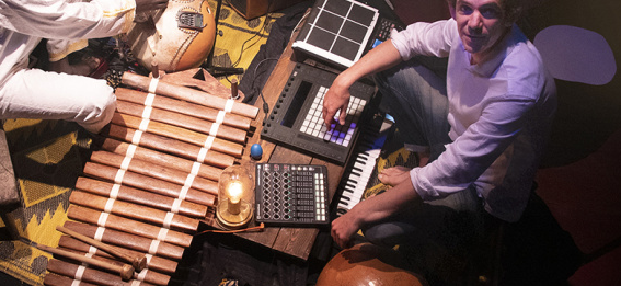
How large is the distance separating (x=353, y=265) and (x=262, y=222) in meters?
0.63

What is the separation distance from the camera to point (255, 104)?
407cm

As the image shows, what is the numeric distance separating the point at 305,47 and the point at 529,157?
155 cm

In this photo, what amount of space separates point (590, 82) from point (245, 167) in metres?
1.96

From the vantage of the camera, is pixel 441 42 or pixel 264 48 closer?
pixel 441 42

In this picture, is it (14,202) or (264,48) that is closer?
(14,202)

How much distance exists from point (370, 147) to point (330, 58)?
0.67 m

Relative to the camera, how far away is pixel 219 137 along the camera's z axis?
3.69 meters

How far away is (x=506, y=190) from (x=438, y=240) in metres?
0.51

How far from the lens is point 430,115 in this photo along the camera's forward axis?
12.1ft

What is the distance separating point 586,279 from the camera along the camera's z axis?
384 centimetres

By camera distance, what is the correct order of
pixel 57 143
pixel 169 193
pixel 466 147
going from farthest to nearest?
pixel 57 143
pixel 169 193
pixel 466 147

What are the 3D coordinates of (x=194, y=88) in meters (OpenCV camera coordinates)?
(-0.76, -0.36, 3.95)

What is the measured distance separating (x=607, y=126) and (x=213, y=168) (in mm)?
2267

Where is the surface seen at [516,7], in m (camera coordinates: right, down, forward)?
(0.85, -0.57, 2.64)

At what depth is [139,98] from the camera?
3687 mm

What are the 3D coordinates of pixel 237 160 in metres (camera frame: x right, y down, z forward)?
(-0.45, 0.11, 3.73)

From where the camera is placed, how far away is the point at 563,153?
12.3 feet

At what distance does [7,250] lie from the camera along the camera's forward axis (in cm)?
392

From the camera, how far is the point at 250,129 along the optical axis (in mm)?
3887

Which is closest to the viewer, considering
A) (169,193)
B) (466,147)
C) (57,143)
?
(466,147)

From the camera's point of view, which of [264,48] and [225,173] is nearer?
[225,173]

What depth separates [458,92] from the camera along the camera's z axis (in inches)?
126
